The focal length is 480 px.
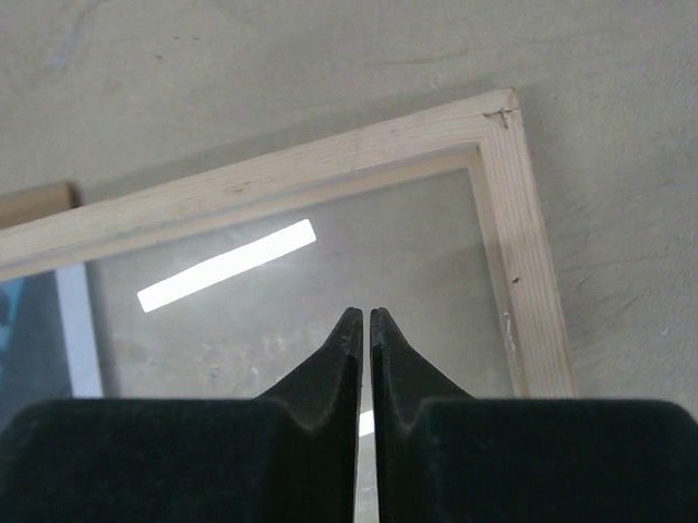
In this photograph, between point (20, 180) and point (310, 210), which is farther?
point (20, 180)

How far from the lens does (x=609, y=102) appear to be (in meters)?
0.164

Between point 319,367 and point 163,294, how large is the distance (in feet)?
0.476

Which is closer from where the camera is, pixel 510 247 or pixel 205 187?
pixel 510 247

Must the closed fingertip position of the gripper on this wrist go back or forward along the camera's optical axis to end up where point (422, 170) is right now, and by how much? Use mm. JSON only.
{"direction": "forward", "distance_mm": 31}

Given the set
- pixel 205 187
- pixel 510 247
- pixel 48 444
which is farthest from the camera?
pixel 205 187

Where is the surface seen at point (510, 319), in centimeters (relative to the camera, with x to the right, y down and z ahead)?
(5.9, 2.1, 16.9)

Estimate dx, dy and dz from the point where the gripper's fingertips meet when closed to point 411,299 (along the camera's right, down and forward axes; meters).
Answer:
(0.020, -0.003, 0.038)

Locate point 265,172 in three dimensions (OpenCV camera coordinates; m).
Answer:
(-0.031, -0.033, 0.178)

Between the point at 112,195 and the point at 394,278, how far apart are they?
0.136 meters

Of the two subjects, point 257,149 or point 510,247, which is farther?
point 257,149

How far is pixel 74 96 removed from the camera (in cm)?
22.5

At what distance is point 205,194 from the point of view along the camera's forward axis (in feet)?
0.609

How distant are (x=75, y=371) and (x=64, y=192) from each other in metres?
0.085

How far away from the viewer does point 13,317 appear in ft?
0.777

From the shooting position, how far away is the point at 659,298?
0.534 ft

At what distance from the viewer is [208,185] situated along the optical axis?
0.605 feet

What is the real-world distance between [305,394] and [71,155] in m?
0.204

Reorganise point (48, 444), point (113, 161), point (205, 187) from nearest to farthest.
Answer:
point (48, 444) < point (205, 187) < point (113, 161)

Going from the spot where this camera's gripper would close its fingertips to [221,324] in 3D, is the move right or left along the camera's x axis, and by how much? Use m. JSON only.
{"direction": "left", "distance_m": 0.061}

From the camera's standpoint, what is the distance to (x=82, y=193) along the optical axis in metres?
0.226

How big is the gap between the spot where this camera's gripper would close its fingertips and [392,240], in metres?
0.048

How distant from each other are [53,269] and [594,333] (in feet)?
0.783

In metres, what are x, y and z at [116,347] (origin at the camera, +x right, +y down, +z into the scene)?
(-0.109, 0.040, 0.225)

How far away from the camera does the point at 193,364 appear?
0.707ft

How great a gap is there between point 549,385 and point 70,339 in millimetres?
213

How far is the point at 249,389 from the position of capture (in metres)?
0.209
